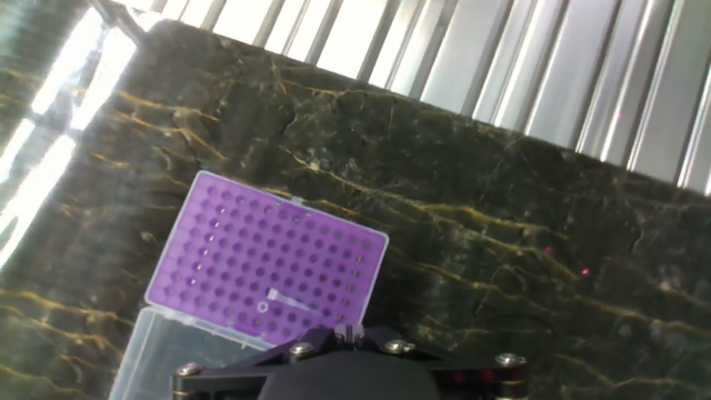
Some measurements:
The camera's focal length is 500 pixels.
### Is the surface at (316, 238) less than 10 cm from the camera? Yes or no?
No.

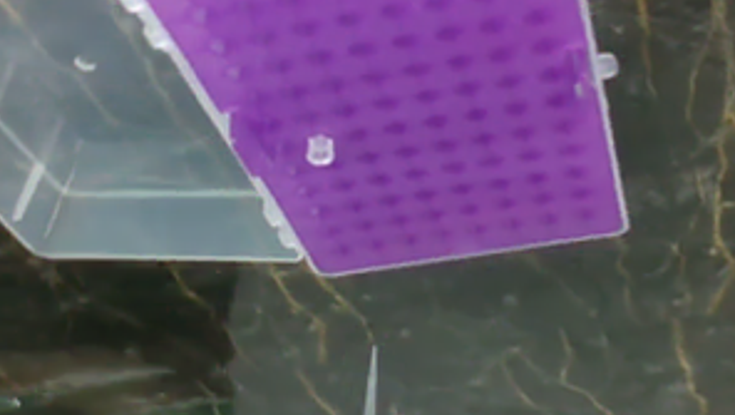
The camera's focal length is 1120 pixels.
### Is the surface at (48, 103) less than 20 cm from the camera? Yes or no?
No.

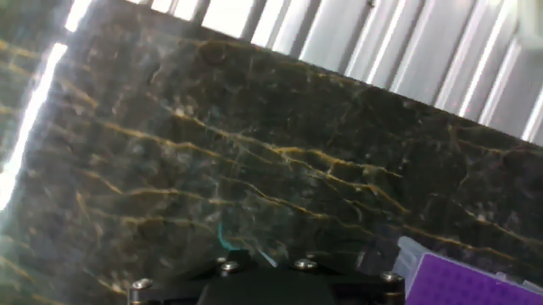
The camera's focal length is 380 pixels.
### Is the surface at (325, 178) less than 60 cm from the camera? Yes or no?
Yes.

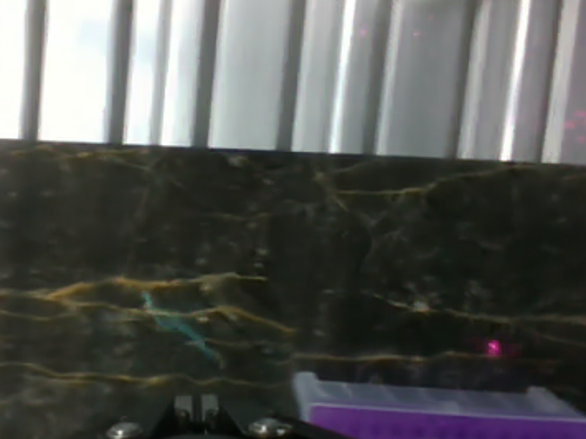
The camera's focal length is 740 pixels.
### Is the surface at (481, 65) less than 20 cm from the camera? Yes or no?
No.

